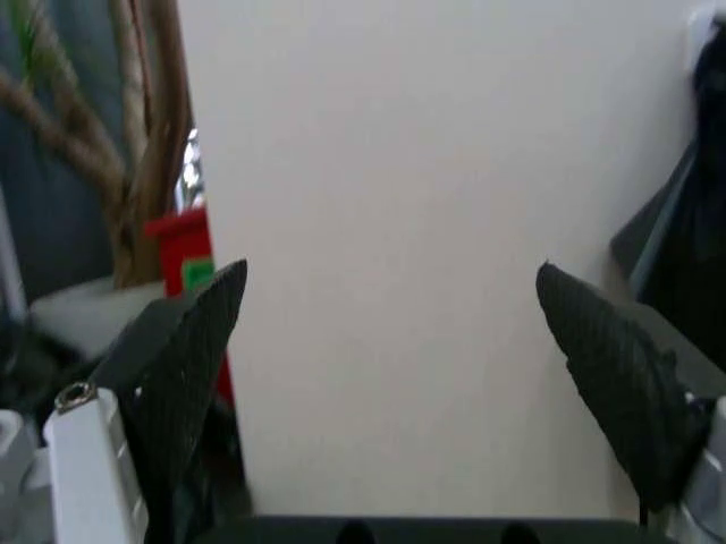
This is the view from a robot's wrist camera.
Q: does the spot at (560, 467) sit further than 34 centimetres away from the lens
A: yes
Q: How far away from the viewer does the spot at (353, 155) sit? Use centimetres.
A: The spot at (353, 155) appears at a camera distance of 45.0 centimetres.
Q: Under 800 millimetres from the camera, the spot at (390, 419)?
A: yes
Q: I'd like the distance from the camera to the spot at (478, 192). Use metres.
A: From the viewpoint of this photo, the spot at (478, 192) is 0.445 metres away.
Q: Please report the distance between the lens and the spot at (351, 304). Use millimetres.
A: The distance between the lens and the spot at (351, 304) is 470 millimetres.
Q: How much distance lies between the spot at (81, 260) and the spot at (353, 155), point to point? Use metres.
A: Measured in 3D, the distance from the spot at (81, 260) to the spot at (353, 155) is 0.799 metres.
